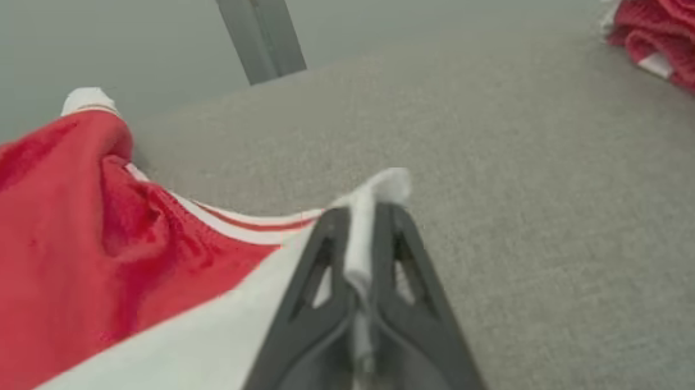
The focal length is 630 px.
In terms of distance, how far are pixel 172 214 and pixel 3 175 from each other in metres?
0.145

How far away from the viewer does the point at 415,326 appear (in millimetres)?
79

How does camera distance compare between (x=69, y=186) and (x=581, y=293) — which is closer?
(x=581, y=293)

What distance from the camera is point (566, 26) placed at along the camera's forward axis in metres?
0.392

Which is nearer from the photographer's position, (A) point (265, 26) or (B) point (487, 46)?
(B) point (487, 46)

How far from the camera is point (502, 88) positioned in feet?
1.141

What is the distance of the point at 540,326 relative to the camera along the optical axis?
0.716 feet

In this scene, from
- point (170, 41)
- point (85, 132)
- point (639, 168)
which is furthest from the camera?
point (170, 41)

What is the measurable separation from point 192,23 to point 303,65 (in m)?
0.142

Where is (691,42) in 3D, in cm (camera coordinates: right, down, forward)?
(16.2, -7.2, 29.6)

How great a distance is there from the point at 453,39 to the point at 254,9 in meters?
0.371

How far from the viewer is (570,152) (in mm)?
286

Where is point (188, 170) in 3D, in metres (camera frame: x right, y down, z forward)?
(-0.091, -0.014, 0.361)

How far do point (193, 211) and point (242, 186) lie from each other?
0.118 ft

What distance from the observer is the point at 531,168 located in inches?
11.16

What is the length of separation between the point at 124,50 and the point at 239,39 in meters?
0.135

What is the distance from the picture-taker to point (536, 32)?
39.7 centimetres

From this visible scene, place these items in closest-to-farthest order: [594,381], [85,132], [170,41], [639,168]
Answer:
[594,381] → [639,168] → [85,132] → [170,41]

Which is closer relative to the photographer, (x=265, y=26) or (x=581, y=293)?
(x=581, y=293)

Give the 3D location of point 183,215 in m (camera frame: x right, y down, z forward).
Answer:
(-0.077, 0.010, 0.297)

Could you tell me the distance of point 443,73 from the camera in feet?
1.259

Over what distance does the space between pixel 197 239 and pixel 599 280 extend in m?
0.168

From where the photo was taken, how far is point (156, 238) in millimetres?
288
